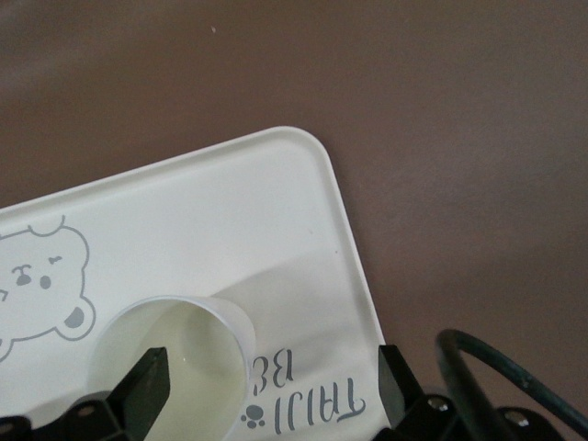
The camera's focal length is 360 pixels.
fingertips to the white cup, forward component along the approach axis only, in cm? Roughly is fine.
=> 8 centimetres.
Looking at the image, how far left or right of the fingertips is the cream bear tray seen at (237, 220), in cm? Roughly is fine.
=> Left by 3 centimetres.
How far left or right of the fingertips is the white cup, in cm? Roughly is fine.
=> Left by 5 centimetres.
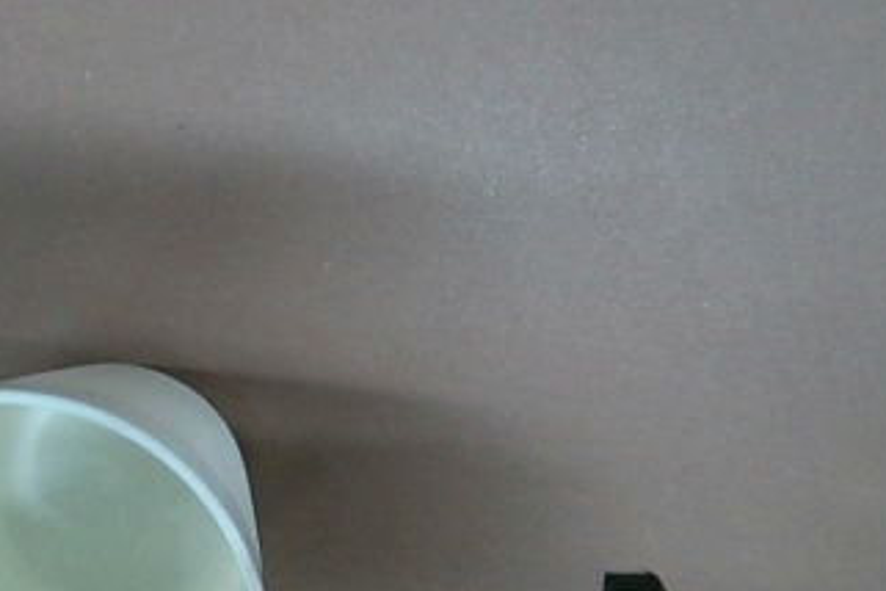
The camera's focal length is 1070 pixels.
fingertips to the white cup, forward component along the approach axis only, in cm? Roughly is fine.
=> 6 centimetres.
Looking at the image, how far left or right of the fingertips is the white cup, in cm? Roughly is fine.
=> Left by 5 centimetres.
